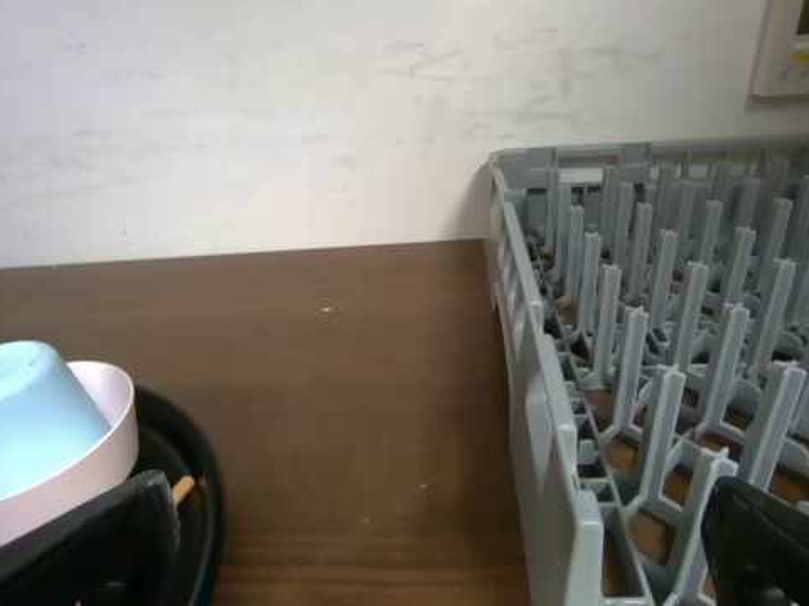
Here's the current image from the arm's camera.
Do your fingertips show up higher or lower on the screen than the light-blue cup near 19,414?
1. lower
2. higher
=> 1
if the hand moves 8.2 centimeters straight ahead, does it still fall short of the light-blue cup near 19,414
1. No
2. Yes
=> 2
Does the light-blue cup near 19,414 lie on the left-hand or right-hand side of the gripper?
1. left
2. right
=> 1
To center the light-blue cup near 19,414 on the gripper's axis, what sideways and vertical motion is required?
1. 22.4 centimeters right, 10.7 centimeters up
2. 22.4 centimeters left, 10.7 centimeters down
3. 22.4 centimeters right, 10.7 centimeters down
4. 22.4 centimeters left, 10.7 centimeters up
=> 2
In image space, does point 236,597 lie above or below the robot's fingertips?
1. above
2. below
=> 2
